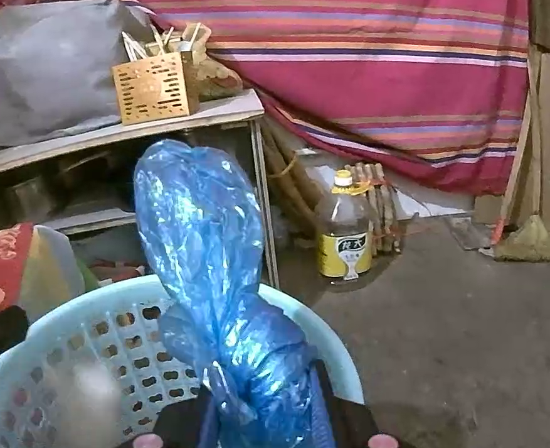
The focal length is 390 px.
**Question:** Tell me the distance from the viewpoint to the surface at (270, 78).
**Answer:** 41 inches

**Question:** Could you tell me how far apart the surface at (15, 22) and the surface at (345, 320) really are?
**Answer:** 46 inches

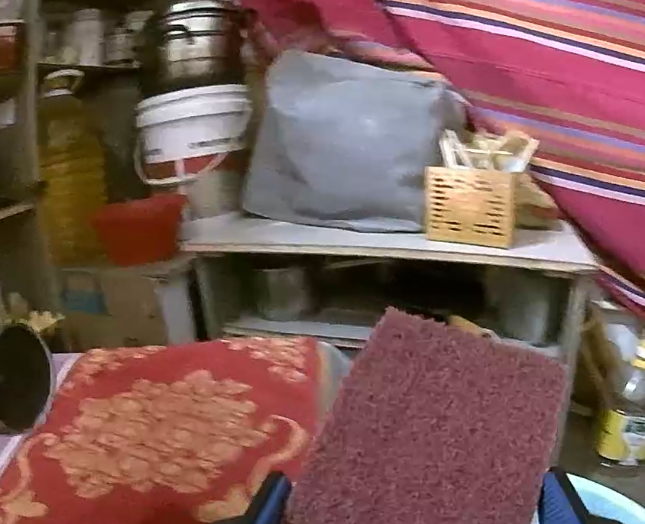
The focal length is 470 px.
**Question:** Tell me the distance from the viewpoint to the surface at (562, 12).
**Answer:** 35 inches

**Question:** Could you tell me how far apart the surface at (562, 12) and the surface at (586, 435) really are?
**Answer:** 42 inches

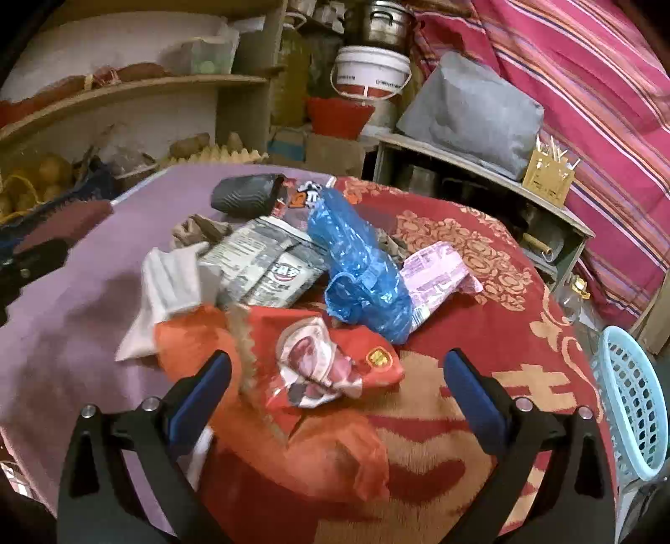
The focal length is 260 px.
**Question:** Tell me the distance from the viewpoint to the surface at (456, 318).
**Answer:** 8 inches

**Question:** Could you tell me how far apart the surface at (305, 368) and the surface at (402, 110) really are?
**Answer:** 42 inches

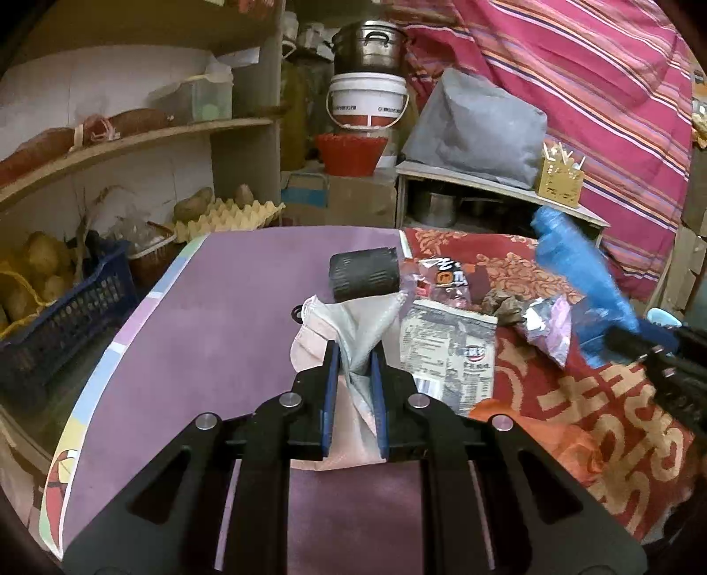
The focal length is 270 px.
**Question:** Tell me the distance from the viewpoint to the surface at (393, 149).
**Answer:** 38 inches

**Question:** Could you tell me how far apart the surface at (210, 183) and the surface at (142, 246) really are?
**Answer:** 19 inches

